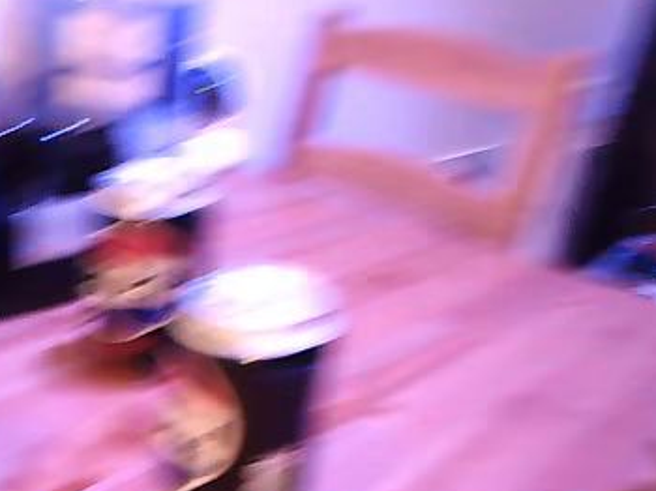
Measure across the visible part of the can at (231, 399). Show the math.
True size ≈ 6.0 cm
Opposite edges: (168, 383), (307, 420)
Size in pixels = √((307 − 168)² + (420 − 383)²) = 144 px
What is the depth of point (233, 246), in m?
0.727
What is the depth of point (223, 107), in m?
0.911
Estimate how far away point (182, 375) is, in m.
0.344
